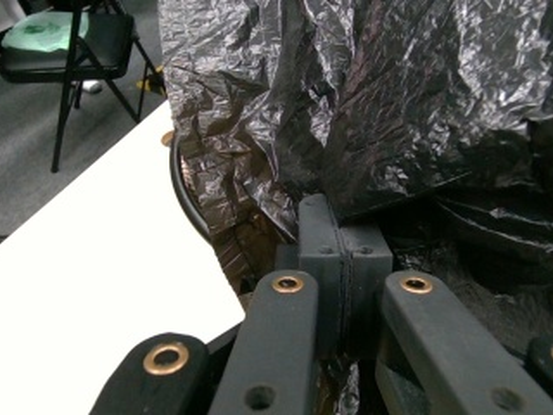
> Any idea how far the surface at 104,109 is from the surface at 19,315 (m)?
Just about 1.544 metres.
> So how far is the surface at 59,255 from the surface at 133,313 (m)?
Approximately 0.152 metres.
> What distance separates the surface at 104,109 from the camera (m)?
The depth is 1.812 metres.
> Is the surface at 59,255 or the surface at 49,334 the nearer one?
The surface at 49,334.
> From this vantage point, how far off is the surface at 128,56 (m)?
Roughly 1.367 metres.
> Work out how far the surface at 49,334 is from the surface at 128,56. Give it in m.
approx 1.172 metres
> Compute the depth of the surface at 133,313 in camera coordinates. Give it in m.
Its depth is about 0.464 metres.
> closest to cam between the surface at 19,315 and the surface at 144,73?
The surface at 19,315 is closer.
